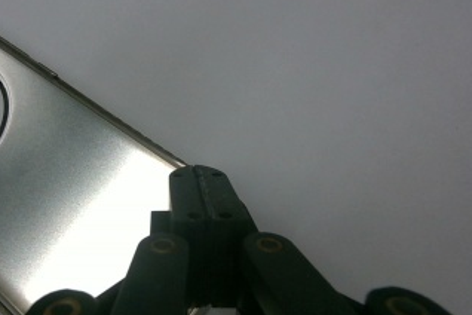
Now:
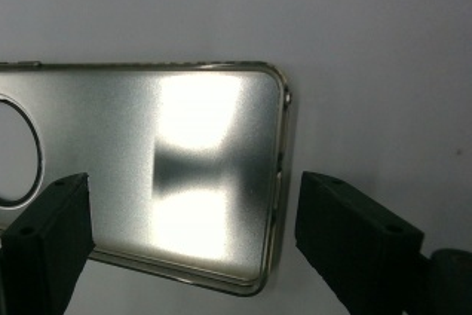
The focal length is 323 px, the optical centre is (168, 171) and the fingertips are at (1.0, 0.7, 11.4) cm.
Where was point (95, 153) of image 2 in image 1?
[45, 180]
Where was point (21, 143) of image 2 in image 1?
out of view
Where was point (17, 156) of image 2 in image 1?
out of view
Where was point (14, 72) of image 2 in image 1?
[27, 66]
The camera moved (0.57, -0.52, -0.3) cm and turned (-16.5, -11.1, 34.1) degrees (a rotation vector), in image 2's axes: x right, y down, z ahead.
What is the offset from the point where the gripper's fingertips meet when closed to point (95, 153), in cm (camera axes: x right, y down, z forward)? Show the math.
Match in image 1: (45, 180)
Lens distortion: small
With the camera's turn undone = (45, 180) rotated by (16.5, 11.1, -34.1) degrees = (107, 140)
Parallax in y = 140 - 153 = -13 px
Pixels from centre = 140 - 171 = -31 px
Depth = (focal length * move down - pixels from centre * move ahead) / parallax = (323 * (-0.52) - (-31) * (-0.3)) / (-13) = (-167.96 - 9.3) / (-13) = -177.26 / (-13) = 13.6 cm
Right of the camera = (x - centre x) * depth / focal length = (95 - 168) * 13.6 / 323 = -3.1 cm
Down from the camera = (y - centre y) * depth / focal length = (153 - 171) * 13.6 / 323 = -0.8 cm
From the fingertips = (right, down, depth) - fingertips = (-3.1, -0.8, 13.6) - (1.0, 0.7, 11.4) = (-4.1, -1.5, 2.2) cm
If I closed now, would that point be between the fingertips? no
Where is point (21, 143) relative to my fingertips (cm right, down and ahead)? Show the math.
Match in image 1: out of view, so can't triangulate
Depth by eye: about 15.3 cm
Right of the camera = (x - centre x) * depth / focal length = (21 - 168) * 15.3 / 323 = -7.0 cm
Down from the camera = (y - centre y) * depth / focal length = (143 - 171) * 15.3 / 323 = -1.3 cm
From the fingertips = (right, down, depth) - fingertips = (-7.0, -1.3, 15.3) - (1.0, 0.7, 11.4) = (-8.0, -2.0, 3.9) cm
If I closed now, would that point be between the fingertips? no
